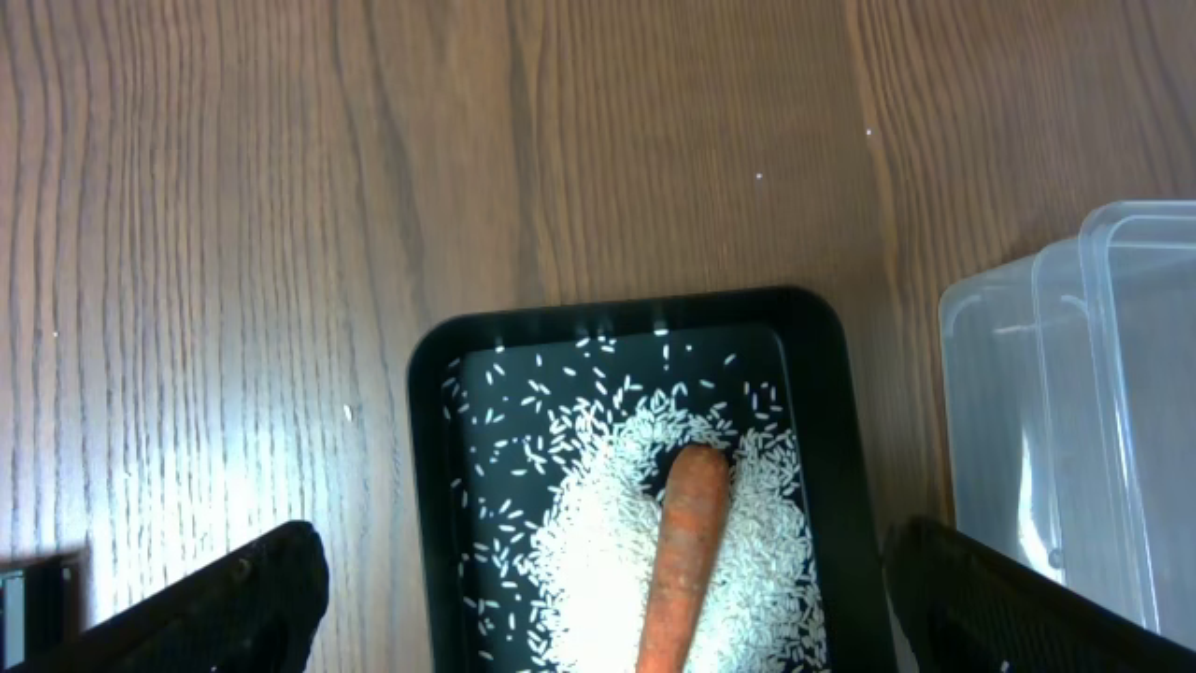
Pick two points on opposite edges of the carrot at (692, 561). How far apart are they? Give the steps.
Real size ≈ 2.5 cm
Endpoints: (656, 556), (713, 565)
Size in pixels = √((713 − 656)² + (565 − 556)²) = 58 px
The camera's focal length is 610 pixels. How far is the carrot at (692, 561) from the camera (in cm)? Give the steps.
Distance from the camera = focal length × real size ÷ size in pixels = 610 × 2.5 ÷ 58 = 26.3 cm
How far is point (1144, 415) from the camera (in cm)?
33.2
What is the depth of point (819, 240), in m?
0.32
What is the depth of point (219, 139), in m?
0.27
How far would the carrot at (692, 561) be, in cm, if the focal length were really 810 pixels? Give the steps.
Distance from the camera = focal length × real size ÷ size in pixels = 810 × 2.5 ÷ 58 = 34.9 cm
